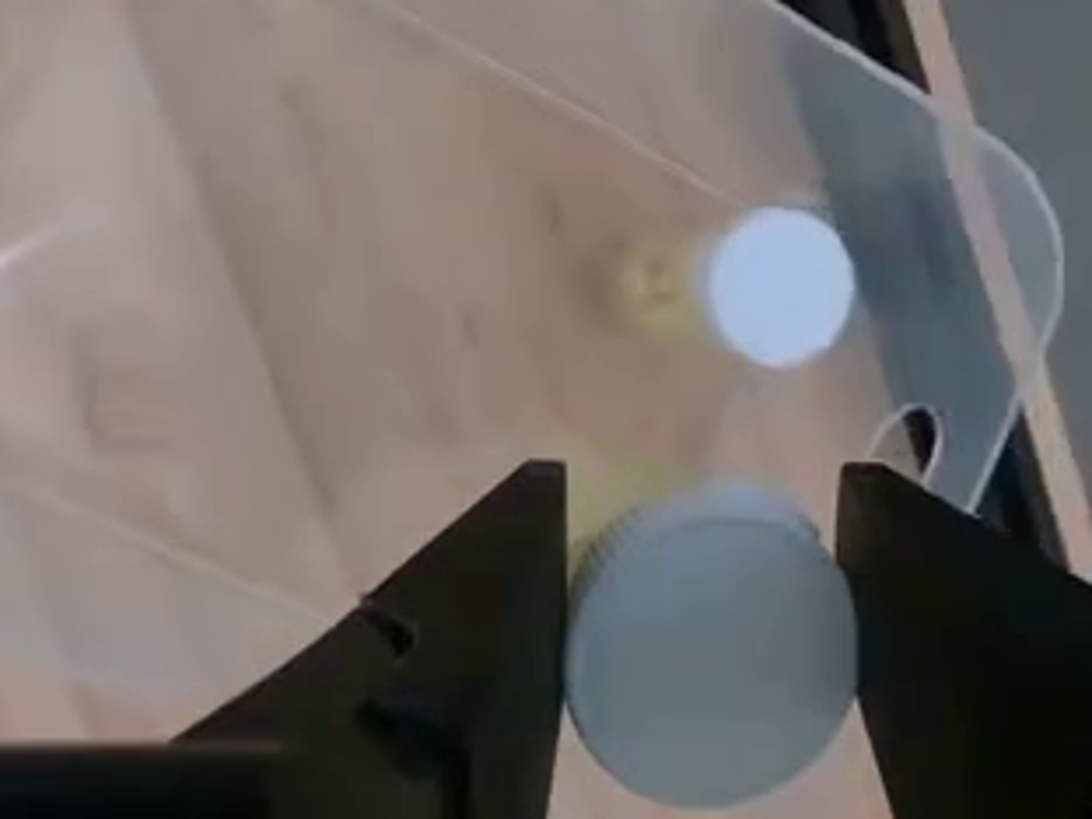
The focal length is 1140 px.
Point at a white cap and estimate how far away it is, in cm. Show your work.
Location: (775, 271)
Opposite edges: (742, 215), (812, 356)
Span in the image = sqrt((812 - 742)^2 + (356 - 215)^2) = 157 px
Physical span: about 2.7 cm
Depth = focal length * physical span / span in the image = 1140 * 2.7 / 157 = 19.6 cm
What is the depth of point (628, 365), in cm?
25.5
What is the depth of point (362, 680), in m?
0.064
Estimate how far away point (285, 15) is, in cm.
23.2
